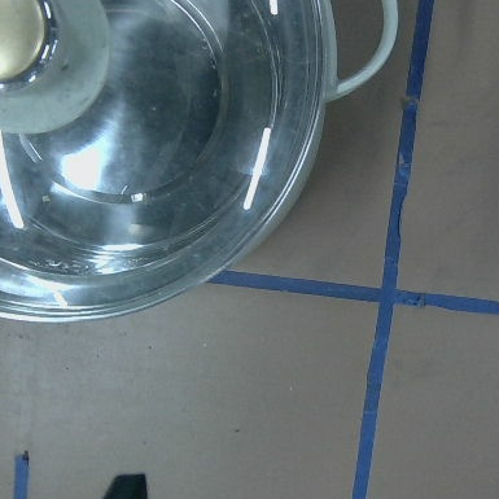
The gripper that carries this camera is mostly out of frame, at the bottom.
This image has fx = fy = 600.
Could you work out how far sideways the hand needs to shift to line up with the lid at column 96, row 128?
[A] left by 0.13 m
[B] right by 0.13 m
Answer: A
Along the direction of approach, how far does the lid at column 96, row 128 lie ahead of the tips?
[A] 0.22 m
[B] 0.42 m
[C] 0.81 m
[D] 1.57 m
Answer: A
